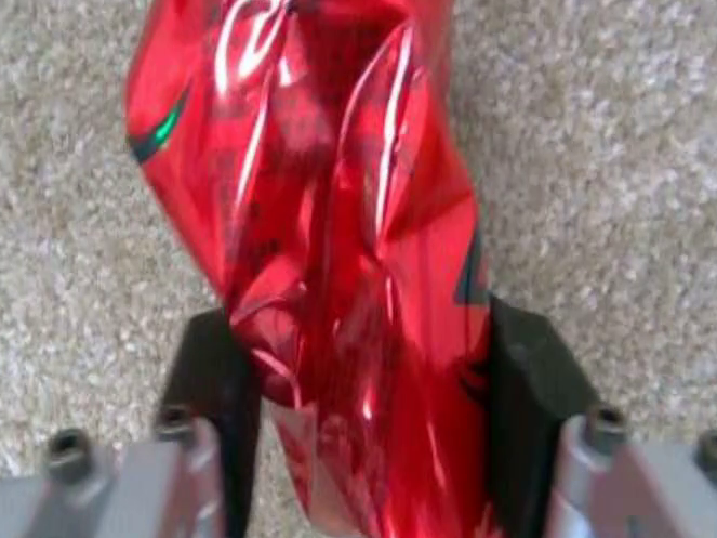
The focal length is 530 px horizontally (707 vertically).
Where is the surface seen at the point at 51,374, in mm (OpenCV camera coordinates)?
(-86, 22, 139)

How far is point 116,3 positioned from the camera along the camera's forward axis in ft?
0.420

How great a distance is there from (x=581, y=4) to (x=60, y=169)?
0.429 feet

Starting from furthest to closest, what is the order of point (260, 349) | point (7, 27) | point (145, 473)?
point (7, 27), point (260, 349), point (145, 473)

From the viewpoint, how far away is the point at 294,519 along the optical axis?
143mm

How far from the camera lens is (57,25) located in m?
0.129

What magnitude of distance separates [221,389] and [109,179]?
0.071 m

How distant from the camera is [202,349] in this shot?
93 millimetres

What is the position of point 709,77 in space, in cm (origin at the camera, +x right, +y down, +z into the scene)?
(8.0, -3.3, 13.0)

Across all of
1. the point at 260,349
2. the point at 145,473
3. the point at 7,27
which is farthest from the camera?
the point at 7,27

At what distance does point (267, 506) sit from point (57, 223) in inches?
3.16

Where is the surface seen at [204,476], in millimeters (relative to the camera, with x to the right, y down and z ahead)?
(-23, 23, 76)

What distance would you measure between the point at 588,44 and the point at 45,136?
0.440 feet

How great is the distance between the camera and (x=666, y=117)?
131 millimetres

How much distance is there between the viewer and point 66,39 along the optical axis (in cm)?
12.9

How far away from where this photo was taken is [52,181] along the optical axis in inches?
5.24

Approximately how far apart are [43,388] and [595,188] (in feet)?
0.492

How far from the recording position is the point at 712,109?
0.431ft

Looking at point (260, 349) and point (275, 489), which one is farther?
point (275, 489)

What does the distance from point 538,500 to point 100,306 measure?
112mm

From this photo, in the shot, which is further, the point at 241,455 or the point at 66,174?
the point at 66,174

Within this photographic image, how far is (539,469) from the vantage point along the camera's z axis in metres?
0.086

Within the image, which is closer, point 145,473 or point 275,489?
point 145,473
